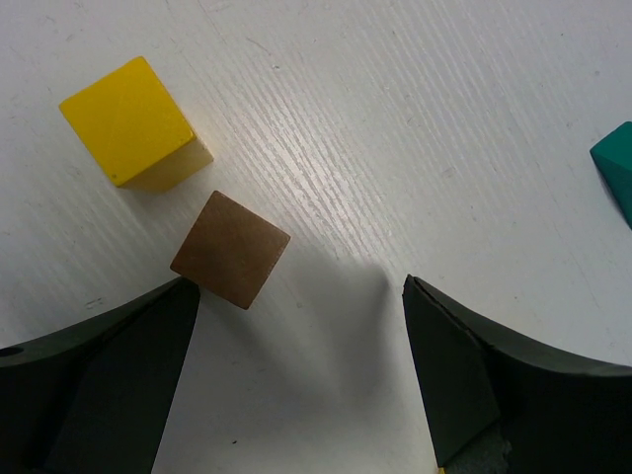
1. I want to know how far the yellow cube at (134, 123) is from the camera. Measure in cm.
9.7 centimeters
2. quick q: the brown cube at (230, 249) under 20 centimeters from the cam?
yes
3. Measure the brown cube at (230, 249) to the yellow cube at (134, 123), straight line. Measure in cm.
4.0 centimeters
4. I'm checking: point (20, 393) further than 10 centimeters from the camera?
no
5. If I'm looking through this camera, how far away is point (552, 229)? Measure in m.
0.178 meters
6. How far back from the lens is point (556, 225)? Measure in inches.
7.0 inches
